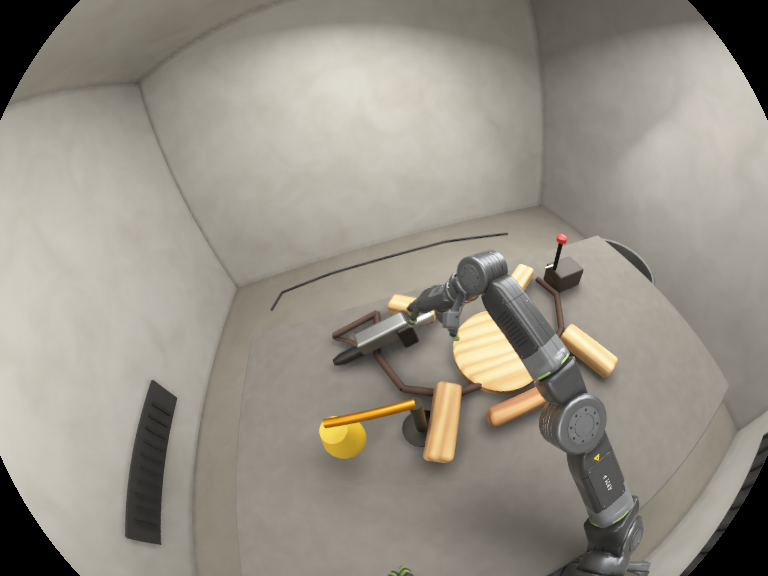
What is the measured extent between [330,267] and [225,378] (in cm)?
148.3

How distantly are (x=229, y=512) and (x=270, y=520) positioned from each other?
115.7 centimetres

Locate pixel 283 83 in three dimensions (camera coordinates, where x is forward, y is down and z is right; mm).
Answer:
(1486, -1689, -830)

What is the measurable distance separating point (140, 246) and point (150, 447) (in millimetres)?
1422

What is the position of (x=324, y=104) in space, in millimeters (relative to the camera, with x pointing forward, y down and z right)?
(1691, -1542, -500)

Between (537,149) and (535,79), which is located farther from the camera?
(537,149)

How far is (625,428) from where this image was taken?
37.1 cm

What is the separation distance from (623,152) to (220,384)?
12.799ft

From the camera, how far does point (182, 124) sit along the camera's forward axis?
141.8cm

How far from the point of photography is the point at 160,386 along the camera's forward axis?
45.42 inches

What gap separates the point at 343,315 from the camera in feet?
2.982

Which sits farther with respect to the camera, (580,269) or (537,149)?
(537,149)

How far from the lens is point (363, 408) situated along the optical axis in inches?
24.88

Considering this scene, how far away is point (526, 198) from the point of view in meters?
2.620

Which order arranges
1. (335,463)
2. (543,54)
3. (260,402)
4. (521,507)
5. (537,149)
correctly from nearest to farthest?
(521,507)
(335,463)
(260,402)
(543,54)
(537,149)

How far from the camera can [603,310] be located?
25.65 inches

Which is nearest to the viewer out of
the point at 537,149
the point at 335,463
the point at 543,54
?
the point at 335,463

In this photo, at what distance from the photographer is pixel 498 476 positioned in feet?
1.385

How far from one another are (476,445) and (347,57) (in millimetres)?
2514

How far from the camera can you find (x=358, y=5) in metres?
1.113

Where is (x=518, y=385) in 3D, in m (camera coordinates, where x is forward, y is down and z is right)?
(0.554, 0.251, 0.347)

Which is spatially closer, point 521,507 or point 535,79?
point 521,507

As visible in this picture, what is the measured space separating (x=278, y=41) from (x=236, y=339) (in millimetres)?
2665
